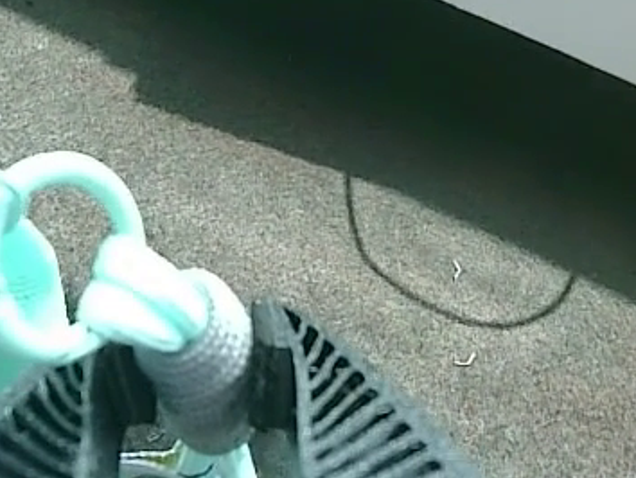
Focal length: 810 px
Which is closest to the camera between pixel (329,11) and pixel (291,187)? Pixel (291,187)
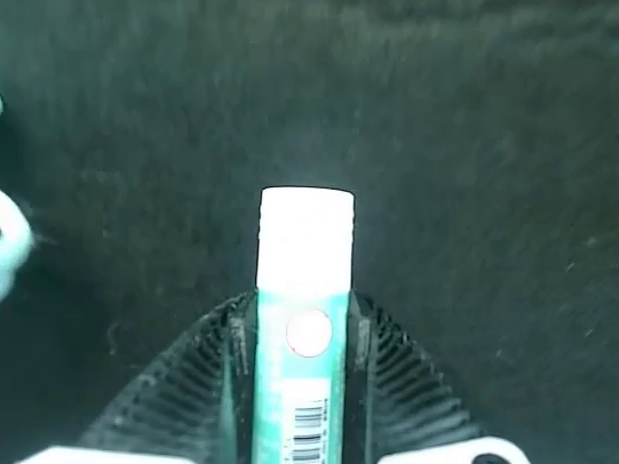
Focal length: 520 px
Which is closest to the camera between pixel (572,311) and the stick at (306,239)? The stick at (306,239)
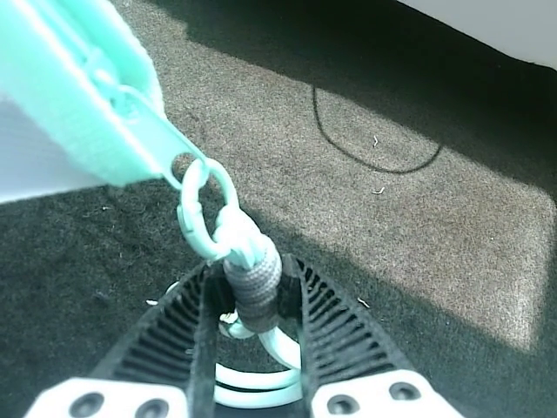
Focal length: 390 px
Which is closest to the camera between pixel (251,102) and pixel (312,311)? Pixel (312,311)
